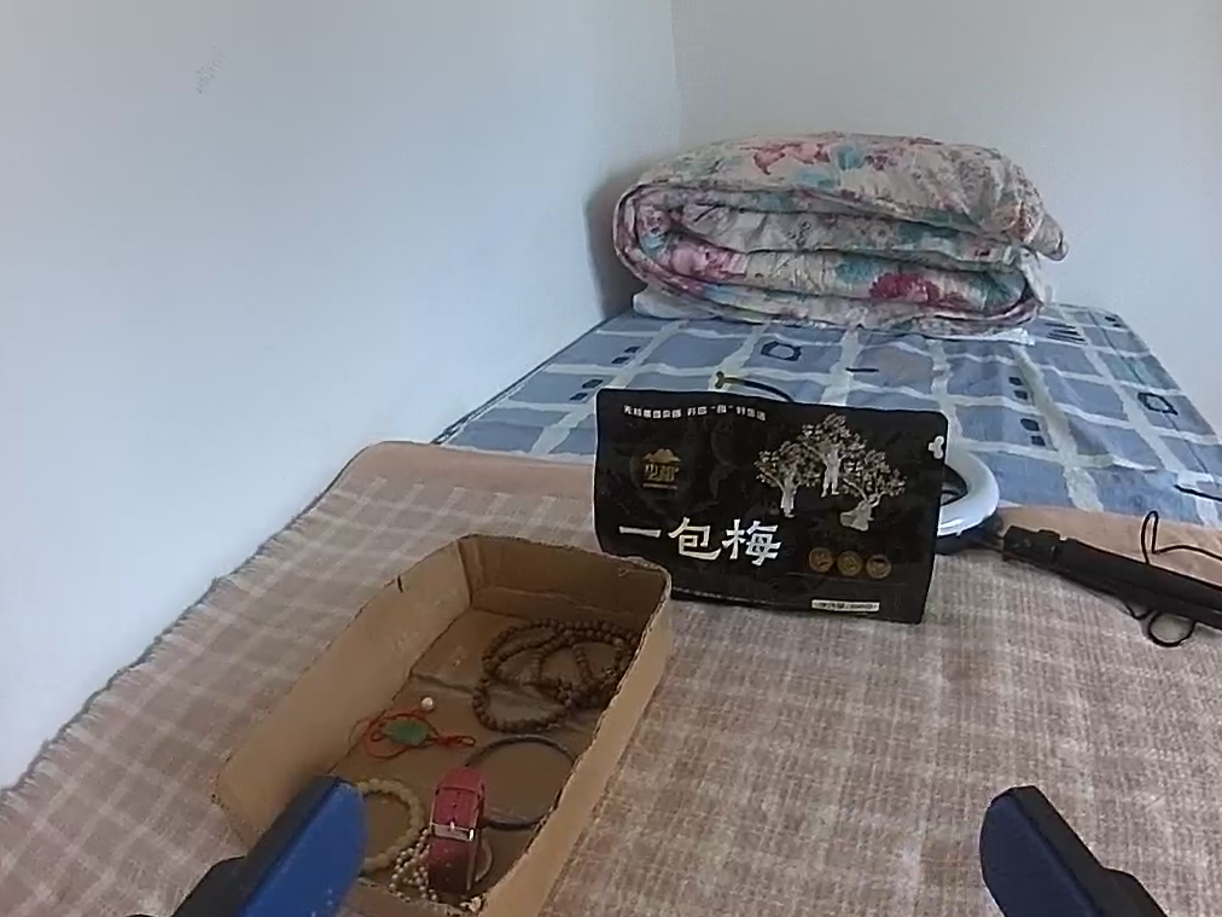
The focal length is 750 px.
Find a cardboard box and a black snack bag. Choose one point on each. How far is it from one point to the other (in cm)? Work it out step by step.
Cardboard box: at (415, 643), depth ≈ 48.2 cm
Black snack bag: at (757, 501), depth ≈ 50.1 cm
Gap in the image plane ≈ 25.0 cm
Depth gap = 50.1 − 48.2 = 1.9 cm
Straight-line distance = √(gap in the image plane² + depth gap²) = √(25.0² + 1.9²) = 25.1 cm
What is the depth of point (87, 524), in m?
0.446
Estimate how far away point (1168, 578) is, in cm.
48.9
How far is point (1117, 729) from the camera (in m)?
0.402
